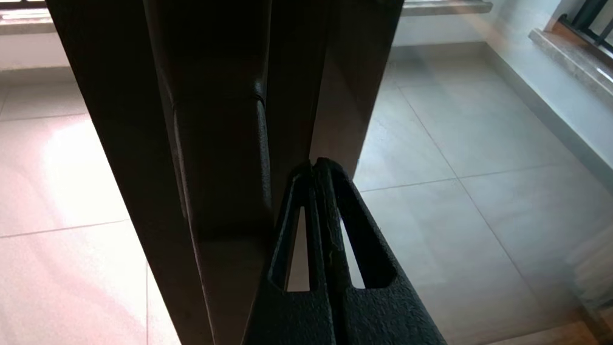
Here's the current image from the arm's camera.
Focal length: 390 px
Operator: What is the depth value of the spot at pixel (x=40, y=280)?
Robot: 1.11 m.
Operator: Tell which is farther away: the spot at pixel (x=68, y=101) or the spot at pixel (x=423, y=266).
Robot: The spot at pixel (x=68, y=101) is more distant.
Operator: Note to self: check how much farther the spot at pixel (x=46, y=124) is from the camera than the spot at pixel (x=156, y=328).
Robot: The spot at pixel (x=46, y=124) sits 0.41 m further back.
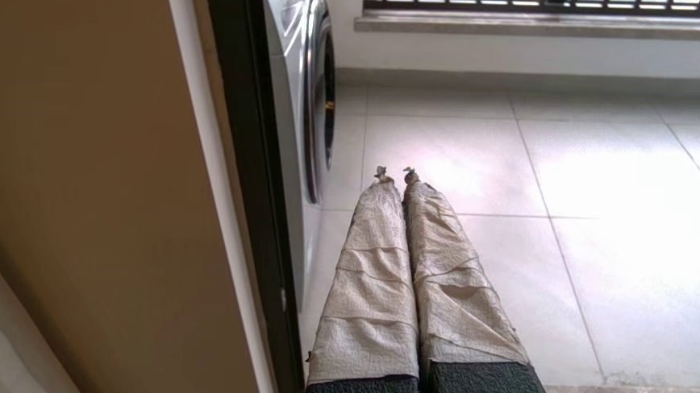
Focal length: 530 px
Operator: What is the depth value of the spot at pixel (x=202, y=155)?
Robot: 0.57 m.
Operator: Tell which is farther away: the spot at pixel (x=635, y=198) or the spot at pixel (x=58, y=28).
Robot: The spot at pixel (x=635, y=198) is more distant.
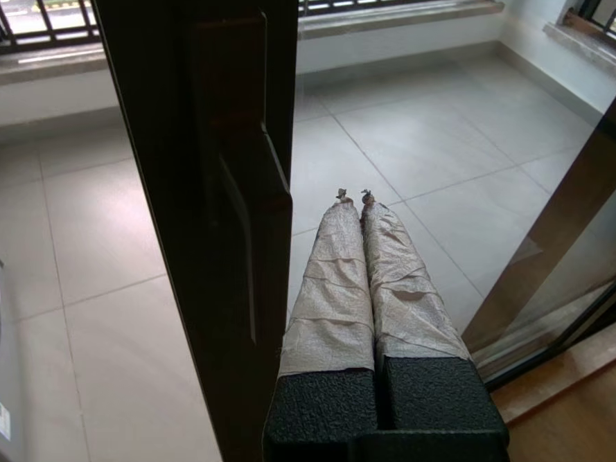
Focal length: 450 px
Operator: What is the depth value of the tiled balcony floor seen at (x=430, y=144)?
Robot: 1.99 m.
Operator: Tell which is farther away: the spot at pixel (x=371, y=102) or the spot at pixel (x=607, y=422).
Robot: The spot at pixel (x=371, y=102) is more distant.
